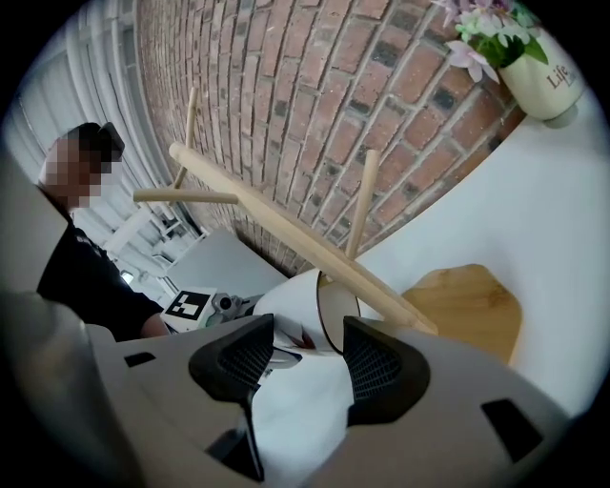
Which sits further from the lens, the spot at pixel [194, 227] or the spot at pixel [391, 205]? The spot at pixel [194, 227]
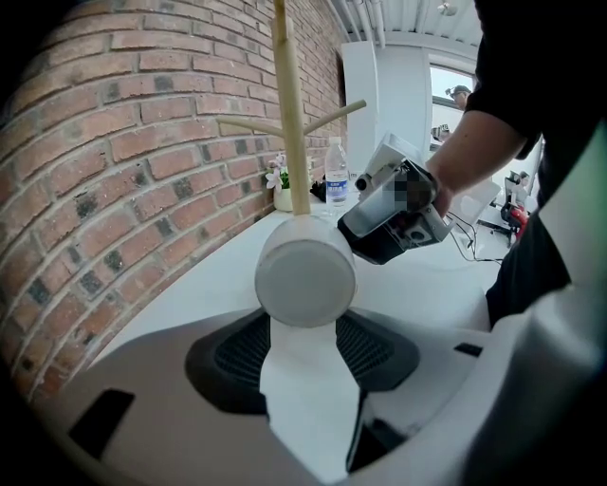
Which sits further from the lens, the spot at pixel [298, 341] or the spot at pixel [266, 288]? The spot at pixel [298, 341]
